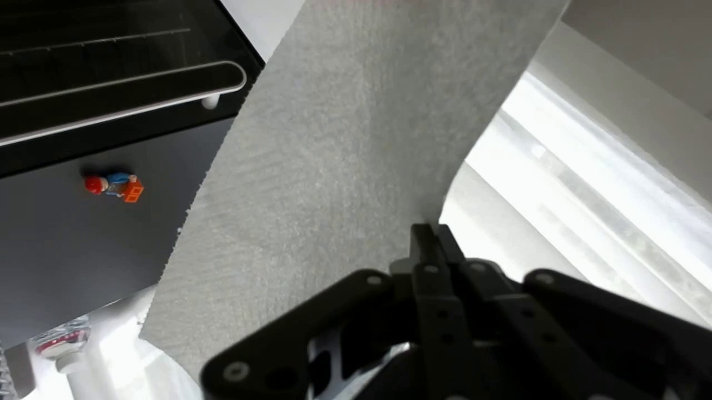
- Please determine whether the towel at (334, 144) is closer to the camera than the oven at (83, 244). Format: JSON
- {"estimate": true}
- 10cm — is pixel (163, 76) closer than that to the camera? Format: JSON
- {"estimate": false}
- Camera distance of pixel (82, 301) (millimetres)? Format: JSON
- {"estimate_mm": 381}
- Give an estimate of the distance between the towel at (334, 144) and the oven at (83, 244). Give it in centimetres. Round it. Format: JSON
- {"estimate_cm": 27}
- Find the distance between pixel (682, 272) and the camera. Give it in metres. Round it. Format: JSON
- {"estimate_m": 0.57}
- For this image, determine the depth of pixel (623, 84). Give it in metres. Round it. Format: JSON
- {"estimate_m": 0.74}
